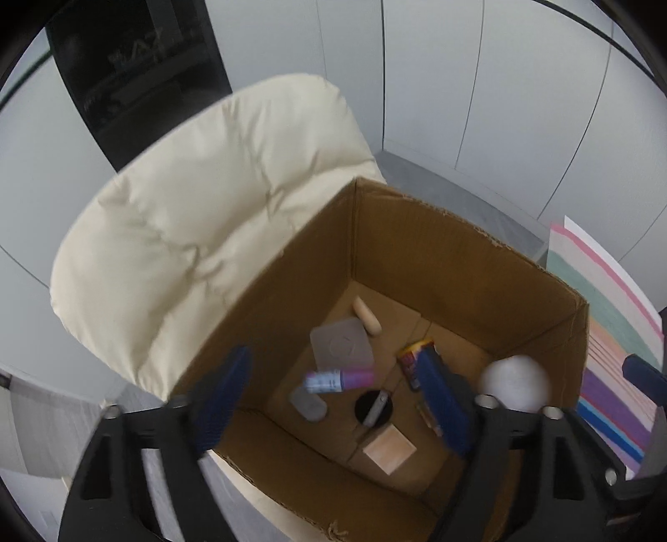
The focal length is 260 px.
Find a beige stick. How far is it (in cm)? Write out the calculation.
Position in the image: (366, 317)
Opposite edges: (354, 298), (378, 335)
Size in the image = √((378 - 354)² + (335 - 298)²) = 44 px
Actual size ≈ 6.1 cm
Distance from the camera = focal length × actual size / size in the image = 260 × 6.1 / 44 = 36.0 cm
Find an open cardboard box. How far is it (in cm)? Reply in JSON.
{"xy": [458, 259], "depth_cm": 24.9}
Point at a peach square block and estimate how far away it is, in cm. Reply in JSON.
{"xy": [389, 450], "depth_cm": 25.8}
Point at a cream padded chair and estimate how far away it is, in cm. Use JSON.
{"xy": [199, 250], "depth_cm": 30.1}
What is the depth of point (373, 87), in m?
0.89
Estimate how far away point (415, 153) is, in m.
1.13
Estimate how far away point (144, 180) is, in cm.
22.0
